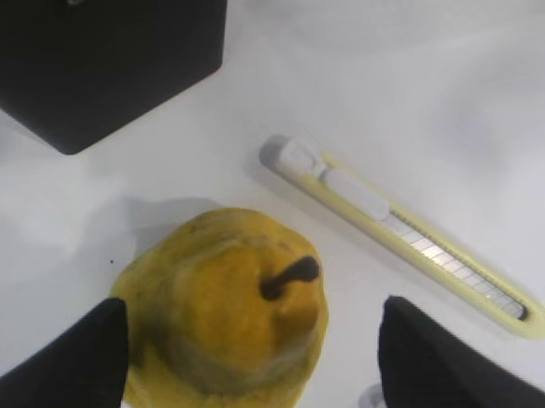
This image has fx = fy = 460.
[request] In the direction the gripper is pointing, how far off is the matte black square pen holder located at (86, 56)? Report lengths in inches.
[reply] 1.1 in.
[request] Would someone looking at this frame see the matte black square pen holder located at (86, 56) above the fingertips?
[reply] Yes.
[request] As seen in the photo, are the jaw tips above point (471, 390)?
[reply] Yes.
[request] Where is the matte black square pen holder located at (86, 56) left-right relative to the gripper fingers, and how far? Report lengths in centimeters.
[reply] 4.5 cm left.
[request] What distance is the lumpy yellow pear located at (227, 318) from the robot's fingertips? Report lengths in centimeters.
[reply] 2.5 cm.
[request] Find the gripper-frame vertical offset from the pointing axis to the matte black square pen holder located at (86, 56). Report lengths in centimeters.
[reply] 6.7 cm up.
